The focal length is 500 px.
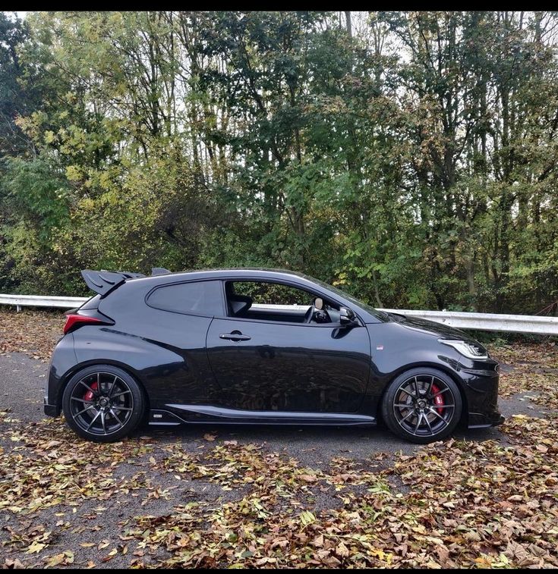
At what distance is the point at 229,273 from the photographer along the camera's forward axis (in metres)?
5.02

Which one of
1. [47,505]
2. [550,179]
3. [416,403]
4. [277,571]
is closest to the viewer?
[277,571]

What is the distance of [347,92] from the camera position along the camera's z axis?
36.9 ft

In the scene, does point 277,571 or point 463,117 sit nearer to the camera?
point 277,571

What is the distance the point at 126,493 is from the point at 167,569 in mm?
1081

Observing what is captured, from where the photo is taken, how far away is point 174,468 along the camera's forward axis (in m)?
4.21

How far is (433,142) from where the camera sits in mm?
10281

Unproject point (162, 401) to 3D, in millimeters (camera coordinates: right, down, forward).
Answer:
(-1115, 1093, 4754)

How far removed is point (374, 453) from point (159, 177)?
448 inches

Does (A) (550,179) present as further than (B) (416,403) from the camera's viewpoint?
Yes

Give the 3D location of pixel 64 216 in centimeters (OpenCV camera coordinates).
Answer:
(-701, -231, 1633)

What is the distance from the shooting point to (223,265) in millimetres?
13258

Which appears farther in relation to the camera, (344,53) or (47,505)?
(344,53)

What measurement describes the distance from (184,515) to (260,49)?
11800mm

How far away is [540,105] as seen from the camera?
10070 millimetres

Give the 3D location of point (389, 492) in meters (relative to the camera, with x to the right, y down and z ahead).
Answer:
(0.82, 1.53, 3.71)

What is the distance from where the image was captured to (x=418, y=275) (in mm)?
11195

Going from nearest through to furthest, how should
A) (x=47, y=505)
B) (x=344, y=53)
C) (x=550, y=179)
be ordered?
(x=47, y=505)
(x=550, y=179)
(x=344, y=53)

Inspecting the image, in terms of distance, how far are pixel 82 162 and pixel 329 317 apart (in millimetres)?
14530

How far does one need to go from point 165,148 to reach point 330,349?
11.4 m

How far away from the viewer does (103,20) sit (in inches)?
585

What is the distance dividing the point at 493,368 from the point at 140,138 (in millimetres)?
13380

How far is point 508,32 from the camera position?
10.1m
